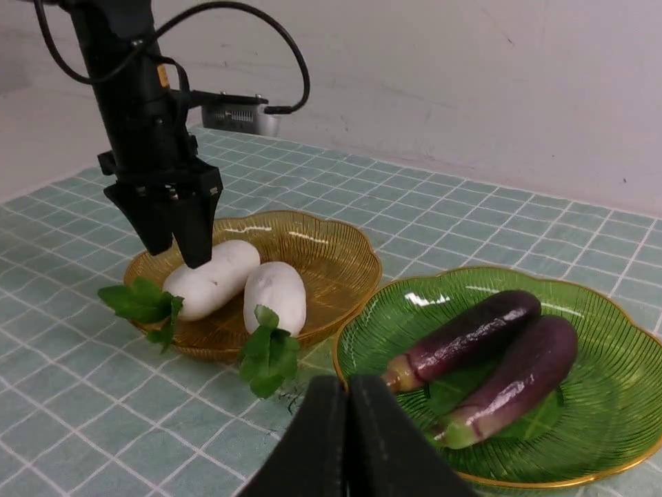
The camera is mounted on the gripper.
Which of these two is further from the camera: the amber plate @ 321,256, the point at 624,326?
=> The amber plate @ 321,256.
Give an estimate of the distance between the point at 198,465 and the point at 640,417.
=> 318 mm.
